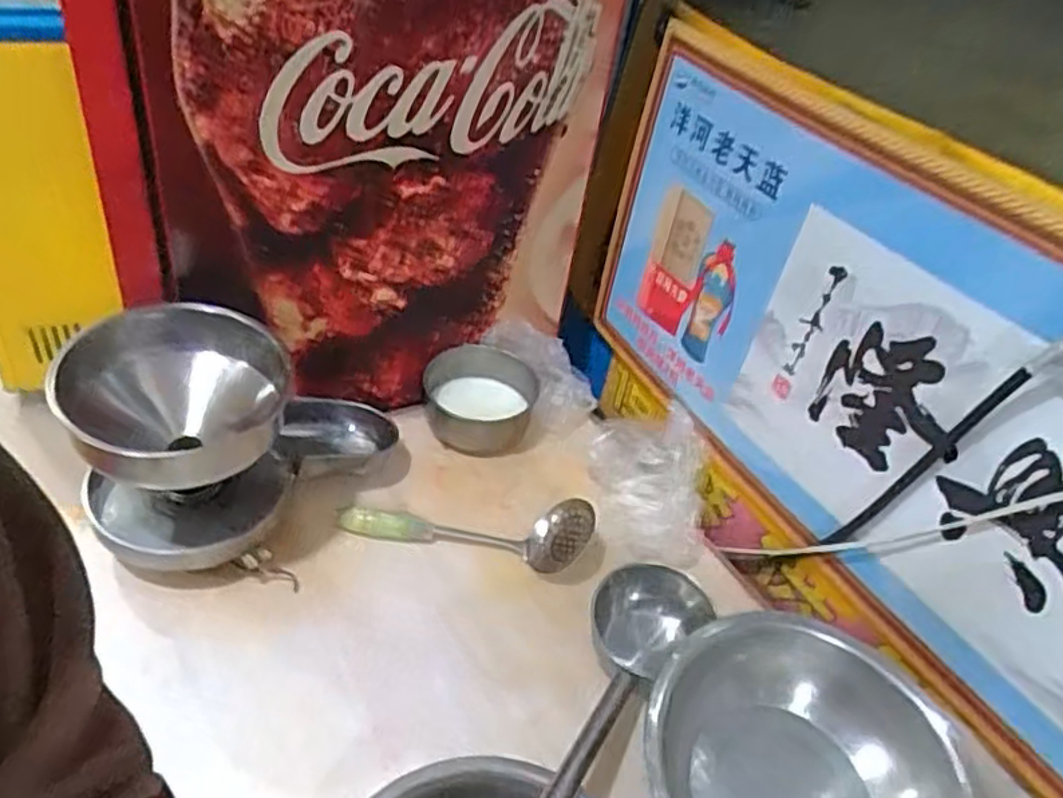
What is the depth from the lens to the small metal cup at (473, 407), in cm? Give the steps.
Opposite edges: (423, 392), (540, 392)
Real size across the view: about 17.7 cm
Apparent size = 540 - 423 = 117 px
Focal length: about 810 px
Distance from the camera = focal length * real size / apparent size = 810 * 17.7 / 117 = 122.5 cm
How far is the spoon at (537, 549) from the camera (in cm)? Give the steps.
Opposite edges: (340, 528), (595, 518)
Real size across the view: about 33.4 cm
Apparent size = sqrt((595 - 340)^2 + (528 - 518)^2) = 255 px
Distance from the camera = focal length * real size / apparent size = 810 * 33.4 / 255 = 106.1 cm
